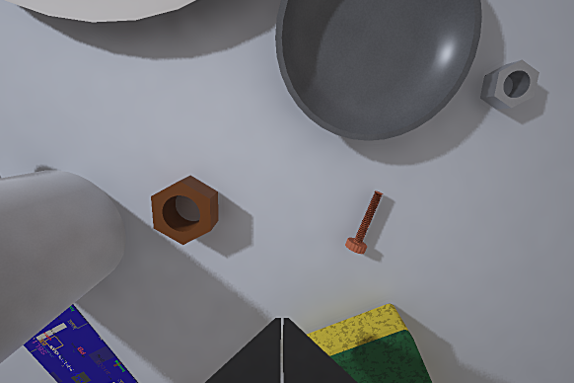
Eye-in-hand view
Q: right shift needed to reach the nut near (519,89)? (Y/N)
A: Y
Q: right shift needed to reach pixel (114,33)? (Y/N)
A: N
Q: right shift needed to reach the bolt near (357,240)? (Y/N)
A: Y
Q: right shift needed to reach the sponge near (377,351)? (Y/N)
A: Y
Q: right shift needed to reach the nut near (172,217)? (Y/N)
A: N
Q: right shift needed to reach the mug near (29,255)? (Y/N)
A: N
